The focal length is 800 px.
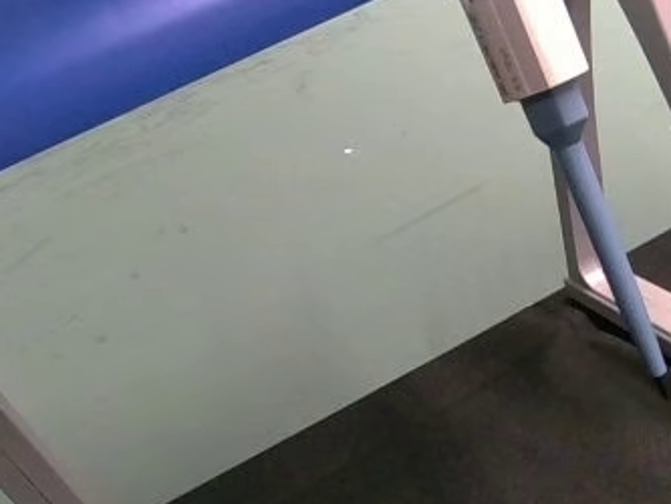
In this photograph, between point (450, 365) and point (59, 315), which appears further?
point (59, 315)

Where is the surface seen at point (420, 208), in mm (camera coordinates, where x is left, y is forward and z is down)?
(-81, 749, -41)

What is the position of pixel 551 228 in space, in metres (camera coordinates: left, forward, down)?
(-0.220, 0.799, -0.024)

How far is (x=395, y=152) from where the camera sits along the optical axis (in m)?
0.73

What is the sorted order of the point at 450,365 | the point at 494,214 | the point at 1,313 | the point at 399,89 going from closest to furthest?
the point at 450,365
the point at 1,313
the point at 399,89
the point at 494,214

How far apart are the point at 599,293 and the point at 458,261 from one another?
0.37m

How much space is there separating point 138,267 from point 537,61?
510mm

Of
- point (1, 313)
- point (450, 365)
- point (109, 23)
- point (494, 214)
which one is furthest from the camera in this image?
point (494, 214)

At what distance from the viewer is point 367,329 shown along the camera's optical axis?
0.77 metres

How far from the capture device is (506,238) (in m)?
0.79

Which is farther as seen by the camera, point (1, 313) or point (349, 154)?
point (349, 154)

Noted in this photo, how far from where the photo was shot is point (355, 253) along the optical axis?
74.1 cm

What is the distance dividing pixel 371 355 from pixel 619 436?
0.46 m

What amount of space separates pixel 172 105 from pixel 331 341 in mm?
262

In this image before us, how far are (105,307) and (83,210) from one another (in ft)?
0.28

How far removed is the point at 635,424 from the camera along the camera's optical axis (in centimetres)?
33.0

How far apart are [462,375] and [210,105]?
36.1 cm

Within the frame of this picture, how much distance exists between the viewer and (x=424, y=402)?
0.40m

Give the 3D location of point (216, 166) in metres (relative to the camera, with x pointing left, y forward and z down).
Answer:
(0.100, 0.681, -0.073)

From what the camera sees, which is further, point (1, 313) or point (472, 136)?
point (472, 136)

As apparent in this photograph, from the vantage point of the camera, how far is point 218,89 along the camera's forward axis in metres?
0.67

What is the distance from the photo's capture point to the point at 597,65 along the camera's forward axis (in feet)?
2.51

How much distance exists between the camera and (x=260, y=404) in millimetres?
753
